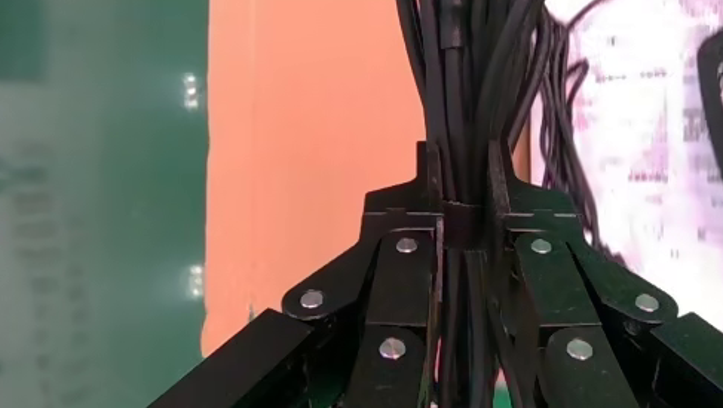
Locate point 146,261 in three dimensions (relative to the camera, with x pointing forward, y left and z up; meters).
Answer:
(0.702, 0.220, -0.058)

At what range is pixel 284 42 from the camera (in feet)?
1.58

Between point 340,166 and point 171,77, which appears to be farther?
point 171,77

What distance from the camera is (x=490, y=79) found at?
0.486ft

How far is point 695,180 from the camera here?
27.3 centimetres

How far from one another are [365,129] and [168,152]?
11.72 inches

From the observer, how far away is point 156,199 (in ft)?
2.21

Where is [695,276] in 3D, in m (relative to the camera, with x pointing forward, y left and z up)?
(0.277, -0.149, -0.033)

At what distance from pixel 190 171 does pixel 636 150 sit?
1.428 feet

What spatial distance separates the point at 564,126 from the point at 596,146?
0.02 metres

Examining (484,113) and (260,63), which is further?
(260,63)

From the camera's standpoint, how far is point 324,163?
0.45m

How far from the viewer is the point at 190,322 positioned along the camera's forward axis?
636 mm

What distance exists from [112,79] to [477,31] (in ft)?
2.20

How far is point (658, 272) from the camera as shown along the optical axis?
0.29 metres

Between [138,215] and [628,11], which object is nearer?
[628,11]

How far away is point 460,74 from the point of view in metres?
0.15

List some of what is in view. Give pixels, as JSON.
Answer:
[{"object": "data cable", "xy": [460, 39]}]
